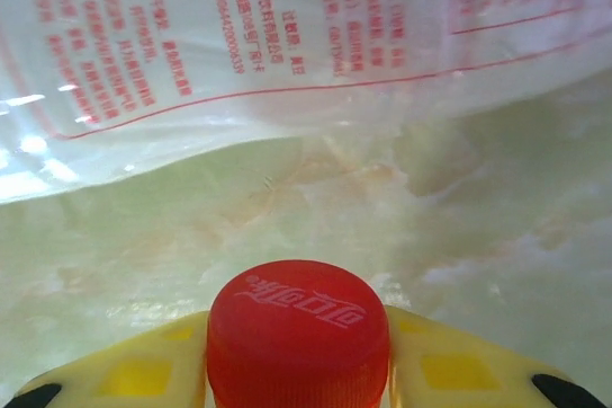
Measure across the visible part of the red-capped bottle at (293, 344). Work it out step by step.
True size ≈ 3.1 cm
Edges: (207, 344), (390, 344)
Size in pixels = 390 - 207 = 183 px
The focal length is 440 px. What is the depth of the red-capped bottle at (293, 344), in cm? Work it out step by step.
Distance = focal length * true size / size in pixels = 440 * 3.1 / 183 = 7.5 cm
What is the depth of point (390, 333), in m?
0.078
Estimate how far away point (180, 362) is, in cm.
7.0
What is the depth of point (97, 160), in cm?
7.3
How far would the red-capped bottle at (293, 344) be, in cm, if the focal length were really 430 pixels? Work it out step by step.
Distance = focal length * true size / size in pixels = 430 * 3.1 / 183 = 7.3 cm
